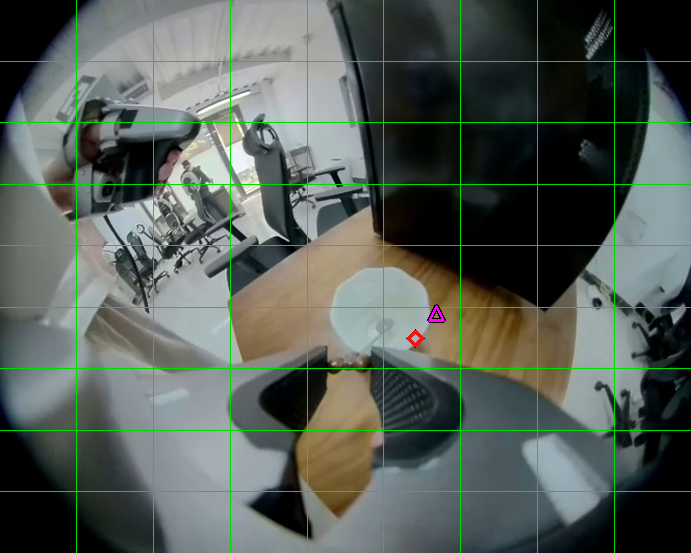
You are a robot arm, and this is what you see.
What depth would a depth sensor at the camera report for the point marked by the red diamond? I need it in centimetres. 13.4
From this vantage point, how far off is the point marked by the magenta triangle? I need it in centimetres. 22.7
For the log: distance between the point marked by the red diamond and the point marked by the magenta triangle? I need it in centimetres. 12.0
